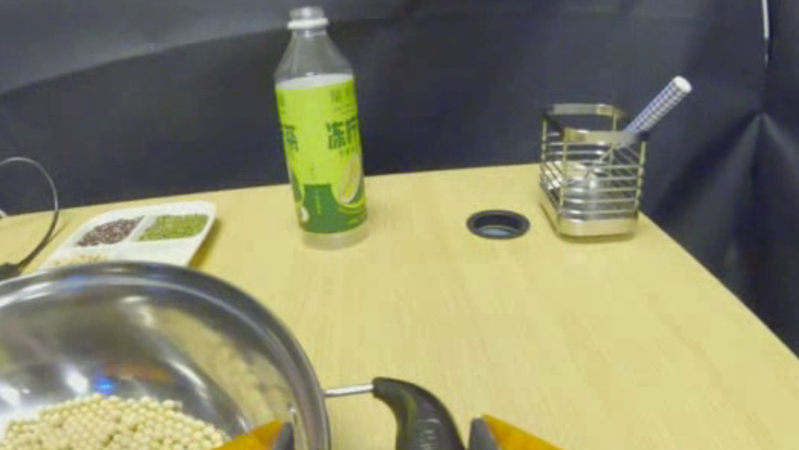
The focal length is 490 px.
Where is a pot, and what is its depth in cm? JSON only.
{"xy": [124, 329], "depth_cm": 23.3}
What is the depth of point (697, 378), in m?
0.22
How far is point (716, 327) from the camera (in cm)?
25.3
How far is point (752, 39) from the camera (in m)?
0.54
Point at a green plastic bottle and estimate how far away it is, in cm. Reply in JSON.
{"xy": [315, 71], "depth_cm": 34.5}
